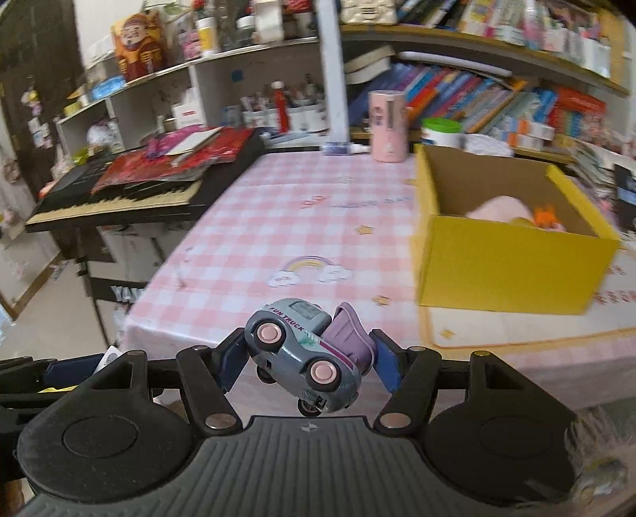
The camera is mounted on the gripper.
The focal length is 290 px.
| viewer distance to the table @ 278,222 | 48.0 cm |
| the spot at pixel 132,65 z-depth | 64.1 cm |
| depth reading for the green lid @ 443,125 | 56.2 cm |
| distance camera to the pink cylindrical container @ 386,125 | 57.9 cm |
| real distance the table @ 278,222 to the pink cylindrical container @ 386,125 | 33.5 cm |
